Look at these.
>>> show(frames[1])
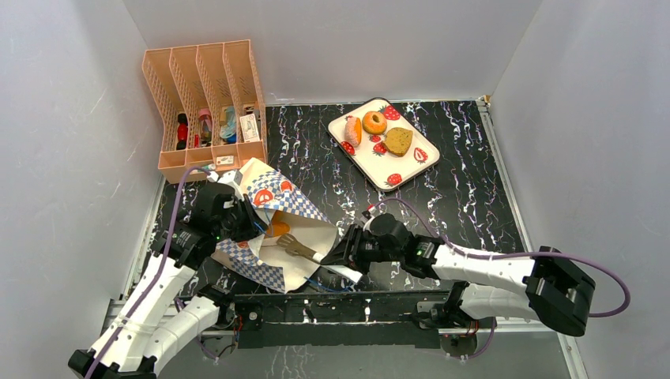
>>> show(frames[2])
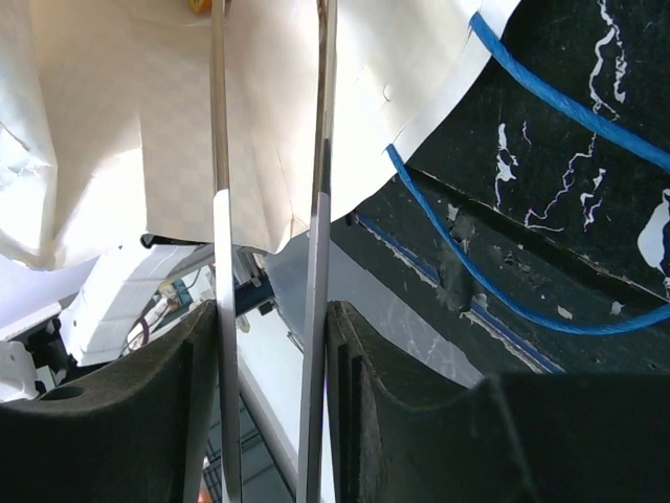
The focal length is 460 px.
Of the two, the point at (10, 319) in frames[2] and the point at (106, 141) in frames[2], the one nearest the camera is the point at (106, 141) in frames[2].
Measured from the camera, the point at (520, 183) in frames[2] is 0.199 meters away.
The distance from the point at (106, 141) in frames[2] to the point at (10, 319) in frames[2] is 0.642 meters.
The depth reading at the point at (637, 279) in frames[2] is 0.172 meters.
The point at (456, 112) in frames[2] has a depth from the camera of 0.213 meters.
